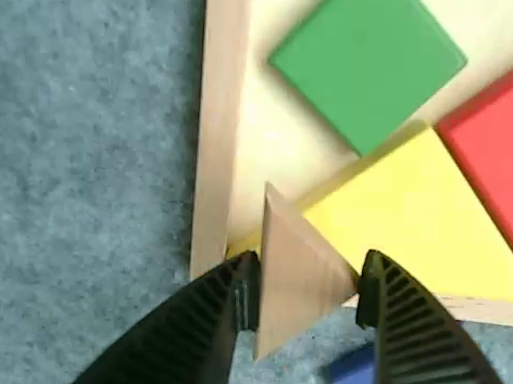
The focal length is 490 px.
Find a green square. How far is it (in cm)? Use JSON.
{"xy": [368, 49], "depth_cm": 11.8}
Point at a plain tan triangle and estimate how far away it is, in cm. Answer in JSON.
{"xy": [298, 266], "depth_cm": 11.3}
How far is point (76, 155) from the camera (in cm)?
13.5
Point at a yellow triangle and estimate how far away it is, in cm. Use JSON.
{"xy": [417, 224], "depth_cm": 13.6}
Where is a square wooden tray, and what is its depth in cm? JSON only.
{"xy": [219, 99], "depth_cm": 12.4}
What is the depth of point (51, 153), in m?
0.14
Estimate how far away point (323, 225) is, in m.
0.14
